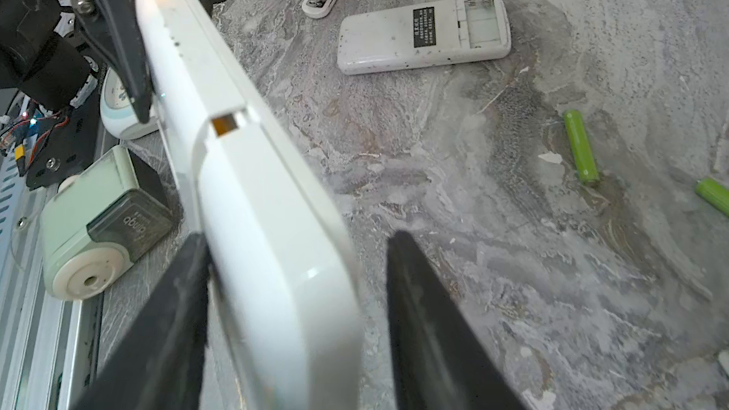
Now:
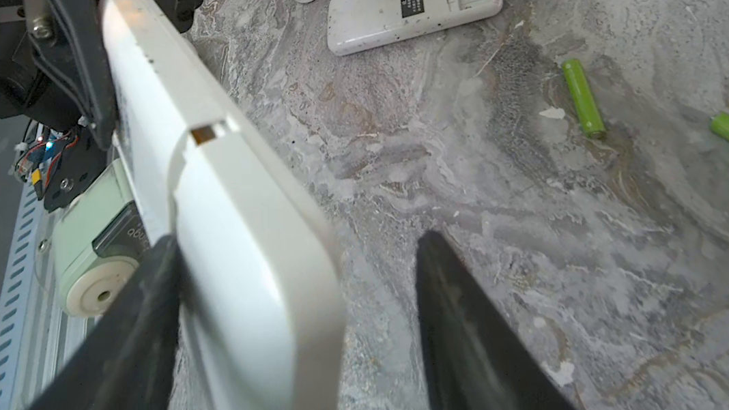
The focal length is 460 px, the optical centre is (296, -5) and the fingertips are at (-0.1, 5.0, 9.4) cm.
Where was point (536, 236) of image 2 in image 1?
[527, 270]
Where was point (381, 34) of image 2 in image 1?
[391, 60]
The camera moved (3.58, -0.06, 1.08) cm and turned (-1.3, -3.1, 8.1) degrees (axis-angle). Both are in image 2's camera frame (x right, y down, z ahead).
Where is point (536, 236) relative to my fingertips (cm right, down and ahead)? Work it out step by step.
Match in image 1: (527, 270)
Lens distortion: small
With the camera's turn undone = (527, 270) rotated by (1.3, 3.1, -8.1) degrees = (593, 227)
Disparity in x = 593 − 536 = 57 px
Pixels from centre = 593 − 296 = 297 px
Depth = (focal length × move right − pixels from centre × move ahead) ÷ disparity = (460 × 3.58 − 297 × 1.08) ÷ 57 = (1646.8 − 320.76) ÷ 57 = 1326.04 ÷ 57 = 23.3 cm
Right of the camera ≈ 12.2 cm
Down from the camera ≈ 11.5 cm
From the fingertips = (right, down, depth) − fingertips = (12.2, 11.5, 23.3) − (-0.1, 5.0, 9.4) = (12.3, 6.5, 13.9) cm
Between the fingers? no
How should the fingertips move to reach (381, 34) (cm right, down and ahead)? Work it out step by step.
Match in image 1: (391, 60)
Lens distortion: small
With the camera's turn undone = (391, 60) rotated by (1.3, 3.1, -8.1) degrees = (425, 34)
Disparity in x = 425 − 381 = 44 px
Pixels from centre = 425 − 296 = 129 px
Depth = (focal length × move right − pixels from centre × move ahead) ÷ disparity = (460 × 3.58 − 129 × 1.08) ÷ 44 = (1646.8 − 139.32) ÷ 44 = 1507.48 ÷ 44 = 34.3 cm
Right of the camera = (x − centre x) × depth ÷ focal length = (381 − 296) × 34.3 ÷ 460 = 6.3 cm
Down from the camera = (y − centre y) × depth ÷ focal length = (34 − (-5)) × 34.3 ÷ 460 = 2.9 cm
From the fingertips = (right, down, depth) − fingertips = (6.3, 2.9, 34.3) − (-0.1, 5.0, 9.4) = (6.4, -2.1, 24.9) cm
Between the fingers? no
